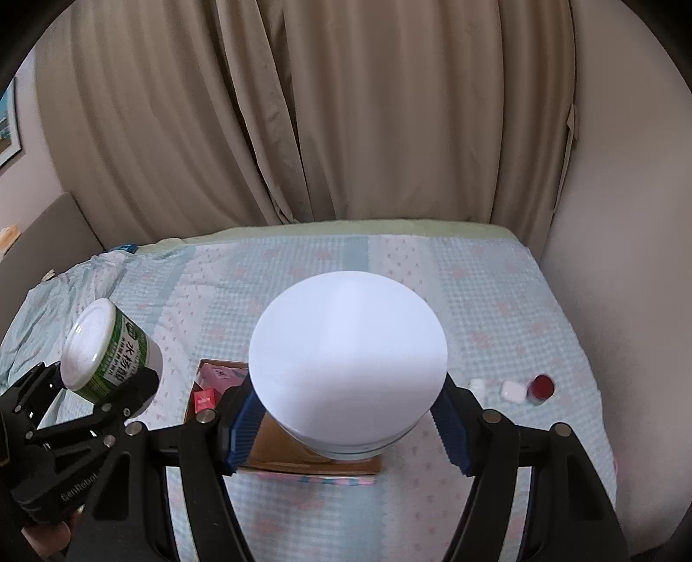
Depth reading at the white case located at (513, 391)?
A. 668 mm B. 397 mm
=> B
Tell me: the pale blue patterned sheet located at (498, 303) or the smooth white lid located at (348, 359), which is nearer the camera?
A. the pale blue patterned sheet B. the smooth white lid
=> B
depth of the red-capped jar located at (543, 387)
A. 366 mm B. 1674 mm C. 783 mm D. 171 mm
=> A
